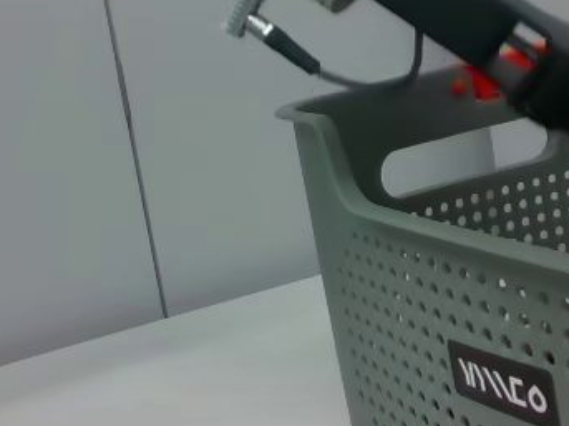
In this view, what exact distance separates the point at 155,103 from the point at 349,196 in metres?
0.457

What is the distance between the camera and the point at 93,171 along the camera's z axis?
0.847m

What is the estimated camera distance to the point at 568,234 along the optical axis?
0.596 m

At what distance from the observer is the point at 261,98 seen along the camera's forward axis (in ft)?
2.935

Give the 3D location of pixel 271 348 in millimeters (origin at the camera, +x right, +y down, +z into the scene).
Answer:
(-10, 99, 741)

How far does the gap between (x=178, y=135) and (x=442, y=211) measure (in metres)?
0.361

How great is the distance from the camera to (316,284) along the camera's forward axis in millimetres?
871

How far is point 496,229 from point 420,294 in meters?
0.185

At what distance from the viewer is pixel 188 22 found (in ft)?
2.813

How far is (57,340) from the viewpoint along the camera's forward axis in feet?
2.821

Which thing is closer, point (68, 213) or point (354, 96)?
point (354, 96)

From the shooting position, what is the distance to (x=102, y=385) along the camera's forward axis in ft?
2.363

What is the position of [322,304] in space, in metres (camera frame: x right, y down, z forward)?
(0.030, 0.073, 0.817)

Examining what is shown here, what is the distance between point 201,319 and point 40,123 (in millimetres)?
210

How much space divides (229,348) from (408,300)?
1.143ft

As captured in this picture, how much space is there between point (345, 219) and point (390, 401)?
0.085 metres

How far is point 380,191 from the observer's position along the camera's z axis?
54.7 cm

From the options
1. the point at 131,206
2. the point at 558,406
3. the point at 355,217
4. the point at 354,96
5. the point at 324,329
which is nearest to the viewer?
the point at 558,406

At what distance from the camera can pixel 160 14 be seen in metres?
0.847

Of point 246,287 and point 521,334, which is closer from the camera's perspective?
point 521,334

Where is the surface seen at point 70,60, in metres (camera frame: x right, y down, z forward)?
(-0.179, -0.127, 0.824)

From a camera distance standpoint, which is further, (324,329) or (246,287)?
(246,287)

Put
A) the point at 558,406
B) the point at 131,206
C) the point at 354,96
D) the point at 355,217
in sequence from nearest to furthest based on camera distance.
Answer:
1. the point at 558,406
2. the point at 355,217
3. the point at 354,96
4. the point at 131,206
